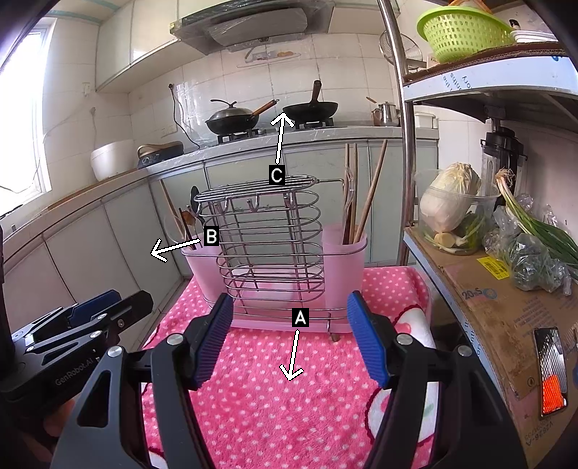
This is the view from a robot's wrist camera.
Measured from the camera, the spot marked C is 136 cm away.
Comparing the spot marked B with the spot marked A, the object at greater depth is the spot marked B.
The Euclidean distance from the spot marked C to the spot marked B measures 121 cm.
